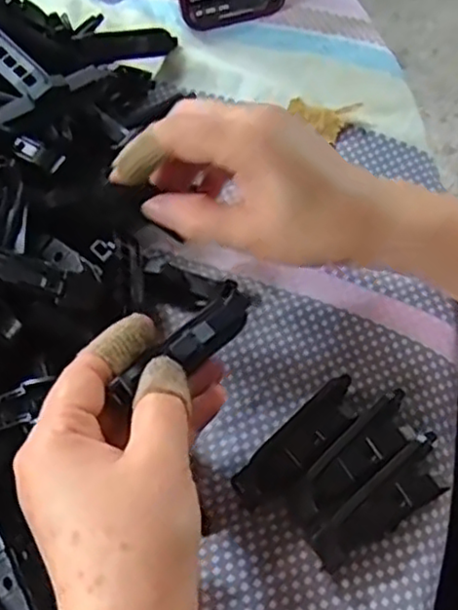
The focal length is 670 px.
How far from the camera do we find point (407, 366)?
1.069 feet

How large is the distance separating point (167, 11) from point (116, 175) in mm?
237

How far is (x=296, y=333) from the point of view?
1.112ft

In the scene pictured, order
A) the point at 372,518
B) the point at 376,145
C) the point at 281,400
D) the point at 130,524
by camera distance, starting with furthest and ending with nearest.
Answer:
the point at 376,145
the point at 281,400
the point at 372,518
the point at 130,524

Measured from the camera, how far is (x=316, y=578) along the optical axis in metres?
0.281

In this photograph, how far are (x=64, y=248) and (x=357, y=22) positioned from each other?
28.2 cm

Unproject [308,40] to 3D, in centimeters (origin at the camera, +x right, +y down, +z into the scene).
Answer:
(5.5, -18.4, 46.1)

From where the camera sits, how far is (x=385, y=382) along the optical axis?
322 mm

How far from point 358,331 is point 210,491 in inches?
4.20

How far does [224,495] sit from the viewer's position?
0.990 feet

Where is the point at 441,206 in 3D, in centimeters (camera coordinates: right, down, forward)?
(10.0, -4.7, 31.1)

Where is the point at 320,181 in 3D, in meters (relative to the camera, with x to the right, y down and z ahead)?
(0.040, -0.054, 0.288)

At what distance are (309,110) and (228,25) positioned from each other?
11.7cm

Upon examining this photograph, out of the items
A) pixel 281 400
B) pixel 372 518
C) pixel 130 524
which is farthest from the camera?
pixel 281 400

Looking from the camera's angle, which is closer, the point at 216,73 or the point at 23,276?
the point at 23,276

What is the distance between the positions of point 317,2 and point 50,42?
201mm

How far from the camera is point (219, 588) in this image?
0.924 ft

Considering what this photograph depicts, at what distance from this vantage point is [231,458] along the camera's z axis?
31.0 cm

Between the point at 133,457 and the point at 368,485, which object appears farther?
the point at 368,485

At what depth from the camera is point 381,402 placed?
0.994 feet

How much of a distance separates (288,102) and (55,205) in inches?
6.55

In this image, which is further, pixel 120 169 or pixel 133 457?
pixel 120 169

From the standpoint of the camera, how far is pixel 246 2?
46.9 centimetres
